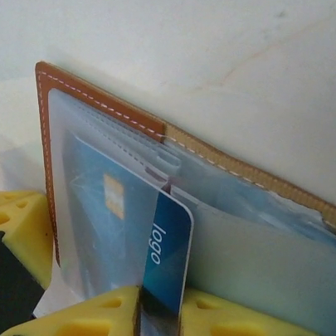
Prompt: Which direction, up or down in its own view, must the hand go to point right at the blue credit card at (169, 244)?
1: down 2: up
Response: 2

